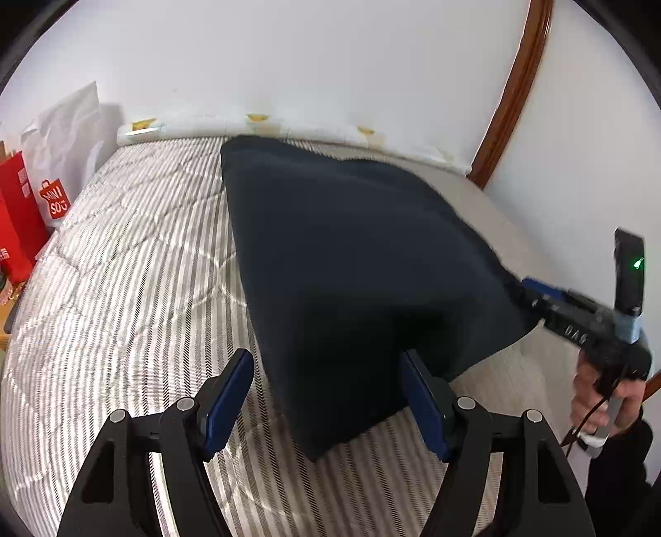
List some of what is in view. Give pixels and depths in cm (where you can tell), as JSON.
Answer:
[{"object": "dark navy garment", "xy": [351, 264]}, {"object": "striped bed", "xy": [124, 289], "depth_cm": 17.0}]

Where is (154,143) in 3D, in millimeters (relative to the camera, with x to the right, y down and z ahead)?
(-339, -274, 353)

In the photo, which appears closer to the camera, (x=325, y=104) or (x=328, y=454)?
(x=328, y=454)

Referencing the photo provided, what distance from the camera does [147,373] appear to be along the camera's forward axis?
0.446ft

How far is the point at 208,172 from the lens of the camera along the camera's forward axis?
313 millimetres

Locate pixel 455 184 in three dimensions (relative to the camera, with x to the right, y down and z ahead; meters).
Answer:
(0.322, -0.249, 0.548)

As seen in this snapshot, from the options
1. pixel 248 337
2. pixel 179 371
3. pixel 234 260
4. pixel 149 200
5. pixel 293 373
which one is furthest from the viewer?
pixel 149 200

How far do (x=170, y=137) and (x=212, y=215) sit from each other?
0.30 metres

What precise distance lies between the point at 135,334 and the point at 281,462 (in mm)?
141

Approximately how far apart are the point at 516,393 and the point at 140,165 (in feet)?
2.00

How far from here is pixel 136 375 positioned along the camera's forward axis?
0.13 meters

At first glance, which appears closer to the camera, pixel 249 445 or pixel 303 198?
pixel 249 445

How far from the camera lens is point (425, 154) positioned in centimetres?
58.3

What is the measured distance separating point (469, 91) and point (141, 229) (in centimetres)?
82.2

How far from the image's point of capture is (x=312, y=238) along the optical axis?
0.540 ft

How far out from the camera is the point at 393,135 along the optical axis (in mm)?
567

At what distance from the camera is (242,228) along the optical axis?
173mm

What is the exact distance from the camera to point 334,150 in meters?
0.46
